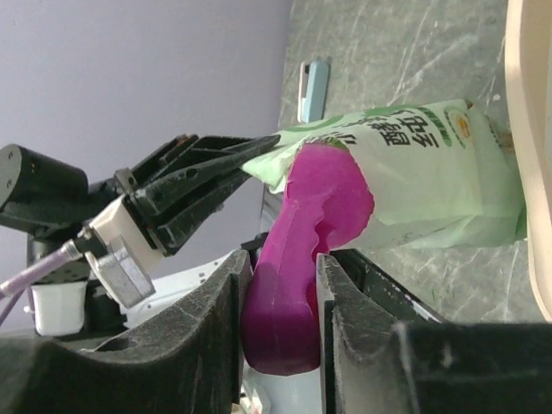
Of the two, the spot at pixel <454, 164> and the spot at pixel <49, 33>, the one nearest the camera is the spot at pixel <454, 164>.
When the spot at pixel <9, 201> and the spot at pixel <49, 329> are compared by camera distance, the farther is the spot at pixel <49, 329>.
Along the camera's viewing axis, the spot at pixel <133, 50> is seven hundred sixty-six millimetres out.
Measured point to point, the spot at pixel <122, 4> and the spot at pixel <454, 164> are six hundred fifty-five millimetres apart.
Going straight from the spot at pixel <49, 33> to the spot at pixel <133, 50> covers one hundred twenty-six millimetres.
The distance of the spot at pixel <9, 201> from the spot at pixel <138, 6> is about five hundred twenty-nine millimetres.
